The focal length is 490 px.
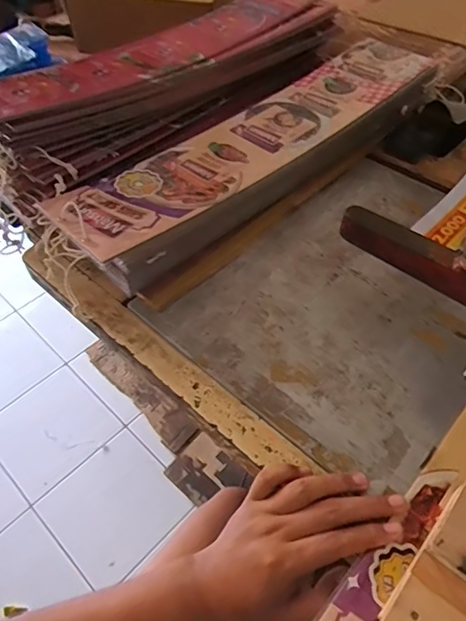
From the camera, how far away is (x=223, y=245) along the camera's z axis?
21.72 inches

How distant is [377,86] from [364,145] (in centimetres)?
8.2

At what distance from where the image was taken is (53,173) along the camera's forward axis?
549 millimetres

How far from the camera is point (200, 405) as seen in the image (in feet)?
1.455

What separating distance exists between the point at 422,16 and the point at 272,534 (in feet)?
3.527

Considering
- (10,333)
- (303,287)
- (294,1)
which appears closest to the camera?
(303,287)

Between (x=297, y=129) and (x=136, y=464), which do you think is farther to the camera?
(x=136, y=464)

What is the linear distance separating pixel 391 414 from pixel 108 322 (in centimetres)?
28.9

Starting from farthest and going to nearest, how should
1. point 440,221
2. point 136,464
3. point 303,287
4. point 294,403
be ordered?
1. point 136,464
2. point 440,221
3. point 303,287
4. point 294,403

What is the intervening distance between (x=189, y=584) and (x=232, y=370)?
0.591 feet

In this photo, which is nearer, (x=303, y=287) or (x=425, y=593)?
(x=425, y=593)

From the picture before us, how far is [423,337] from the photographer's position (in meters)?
0.481

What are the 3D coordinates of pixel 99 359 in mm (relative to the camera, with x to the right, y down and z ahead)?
(-421, 156, 1552)

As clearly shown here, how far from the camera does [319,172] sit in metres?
0.631

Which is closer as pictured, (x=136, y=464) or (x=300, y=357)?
(x=300, y=357)

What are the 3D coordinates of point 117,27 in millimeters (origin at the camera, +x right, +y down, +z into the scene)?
(-225, -548, 934)

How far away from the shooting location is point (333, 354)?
1.544 feet

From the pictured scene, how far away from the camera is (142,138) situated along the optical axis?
2.034ft

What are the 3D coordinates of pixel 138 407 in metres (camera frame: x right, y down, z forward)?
(-0.276, 0.284, 1.443)

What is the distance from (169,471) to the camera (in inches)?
52.31

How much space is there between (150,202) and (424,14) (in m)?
0.857

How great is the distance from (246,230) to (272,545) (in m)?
0.334

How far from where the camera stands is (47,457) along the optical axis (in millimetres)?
1372
